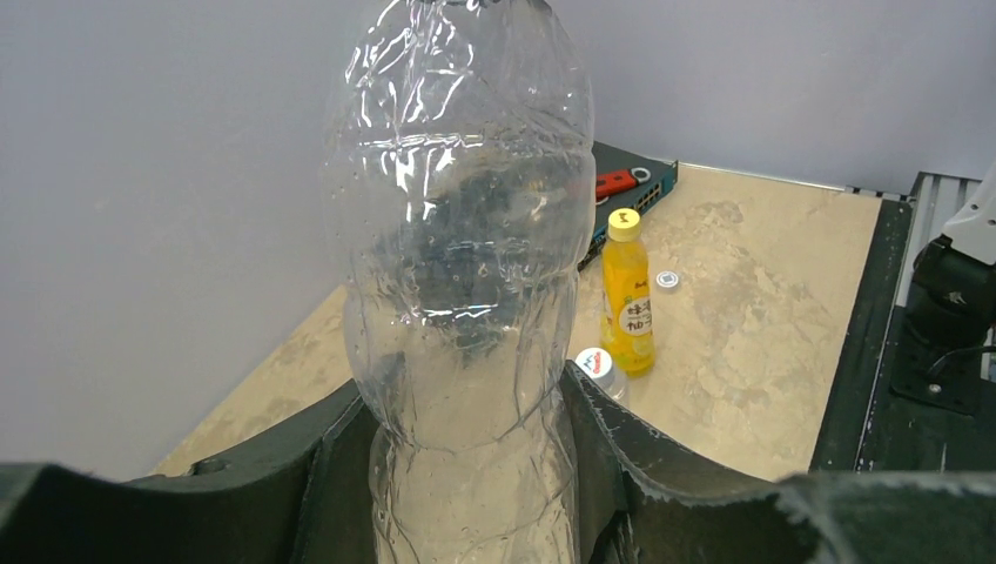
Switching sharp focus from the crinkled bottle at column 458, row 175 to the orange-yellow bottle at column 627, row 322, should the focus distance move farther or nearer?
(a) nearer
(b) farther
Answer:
b
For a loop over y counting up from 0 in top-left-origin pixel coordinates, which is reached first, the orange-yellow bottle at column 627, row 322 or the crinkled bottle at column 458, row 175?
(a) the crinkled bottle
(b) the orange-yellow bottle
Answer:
a
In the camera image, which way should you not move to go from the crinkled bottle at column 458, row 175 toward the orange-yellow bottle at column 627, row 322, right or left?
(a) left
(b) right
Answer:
a
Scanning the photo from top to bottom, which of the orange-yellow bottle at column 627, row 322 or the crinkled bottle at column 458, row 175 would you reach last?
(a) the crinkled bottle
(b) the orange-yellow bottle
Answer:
b
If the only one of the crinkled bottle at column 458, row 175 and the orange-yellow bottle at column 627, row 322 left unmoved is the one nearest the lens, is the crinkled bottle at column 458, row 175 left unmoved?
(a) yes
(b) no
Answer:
a
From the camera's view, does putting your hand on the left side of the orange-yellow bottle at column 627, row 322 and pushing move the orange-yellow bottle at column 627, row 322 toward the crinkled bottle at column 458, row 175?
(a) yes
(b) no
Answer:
b
